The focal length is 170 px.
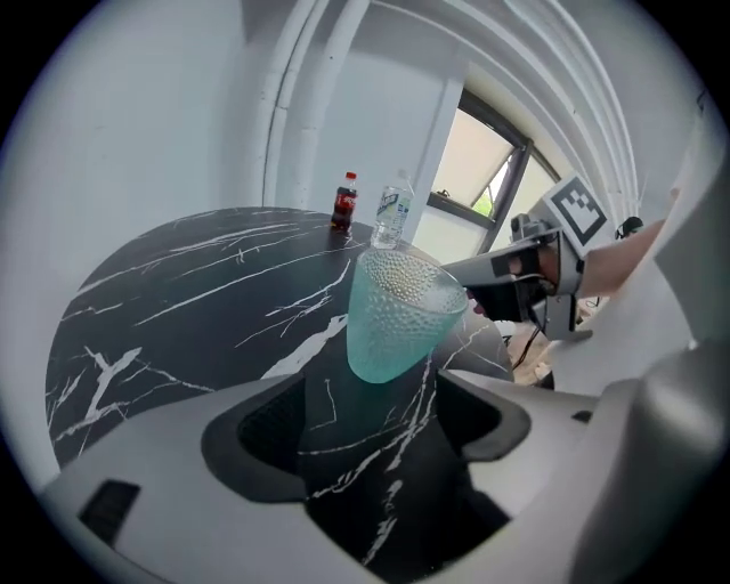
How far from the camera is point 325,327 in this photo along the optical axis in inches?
7.12

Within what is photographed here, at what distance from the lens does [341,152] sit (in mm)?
666

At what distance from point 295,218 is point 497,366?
23.24 inches

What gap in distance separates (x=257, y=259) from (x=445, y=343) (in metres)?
0.309

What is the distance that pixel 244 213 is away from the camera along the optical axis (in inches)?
16.70

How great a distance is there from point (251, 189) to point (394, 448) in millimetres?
839

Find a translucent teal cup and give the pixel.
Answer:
(399, 314)

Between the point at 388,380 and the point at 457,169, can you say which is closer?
the point at 388,380

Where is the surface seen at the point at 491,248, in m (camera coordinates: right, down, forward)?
(1.175, -0.395, 1.405)

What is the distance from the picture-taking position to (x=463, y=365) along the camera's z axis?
0.594 ft

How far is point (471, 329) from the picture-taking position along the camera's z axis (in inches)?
9.70

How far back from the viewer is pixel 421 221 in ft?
4.081

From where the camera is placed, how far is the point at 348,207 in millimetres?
457

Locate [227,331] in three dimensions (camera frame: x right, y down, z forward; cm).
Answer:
(-13.6, 4.1, 13.9)

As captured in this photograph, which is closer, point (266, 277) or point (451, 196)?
point (266, 277)

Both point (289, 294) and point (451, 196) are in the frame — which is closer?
point (289, 294)

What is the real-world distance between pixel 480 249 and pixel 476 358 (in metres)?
1.665

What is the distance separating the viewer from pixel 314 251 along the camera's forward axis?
326 millimetres
